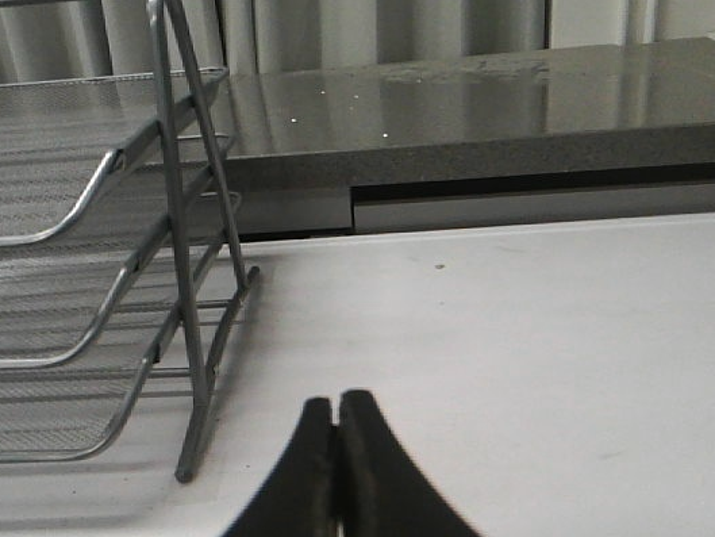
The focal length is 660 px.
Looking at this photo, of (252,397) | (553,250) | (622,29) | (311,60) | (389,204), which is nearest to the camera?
(252,397)

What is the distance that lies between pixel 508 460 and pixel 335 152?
38.2 cm

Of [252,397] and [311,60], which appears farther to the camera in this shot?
[311,60]

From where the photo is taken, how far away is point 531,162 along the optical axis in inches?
26.98

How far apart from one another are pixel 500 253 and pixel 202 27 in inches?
33.16

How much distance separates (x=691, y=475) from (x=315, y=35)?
1.101 meters

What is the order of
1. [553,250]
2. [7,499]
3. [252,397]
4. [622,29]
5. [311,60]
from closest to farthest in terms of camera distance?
[7,499] < [252,397] < [553,250] < [622,29] < [311,60]

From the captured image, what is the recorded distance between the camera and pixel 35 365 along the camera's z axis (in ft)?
1.086

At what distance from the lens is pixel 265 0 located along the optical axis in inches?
47.79

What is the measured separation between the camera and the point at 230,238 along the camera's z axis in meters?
0.556

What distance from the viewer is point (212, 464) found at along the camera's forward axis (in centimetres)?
40.2

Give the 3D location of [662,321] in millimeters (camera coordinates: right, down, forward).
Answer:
(232, 40, 519)

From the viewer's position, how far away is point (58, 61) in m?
1.288

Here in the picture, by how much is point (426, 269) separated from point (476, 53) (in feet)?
2.528

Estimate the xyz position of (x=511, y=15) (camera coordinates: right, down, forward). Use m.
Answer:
(0.284, -0.467, 1.245)

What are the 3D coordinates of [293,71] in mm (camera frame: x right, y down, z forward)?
(-124, -384, 1290)

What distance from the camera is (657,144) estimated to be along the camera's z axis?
0.678 m

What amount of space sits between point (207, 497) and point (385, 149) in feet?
1.331

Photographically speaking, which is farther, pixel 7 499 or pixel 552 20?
pixel 552 20

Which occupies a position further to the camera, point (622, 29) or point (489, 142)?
point (622, 29)

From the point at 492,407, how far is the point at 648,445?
0.091 meters

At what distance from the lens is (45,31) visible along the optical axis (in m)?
1.260

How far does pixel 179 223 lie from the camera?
40.7 centimetres
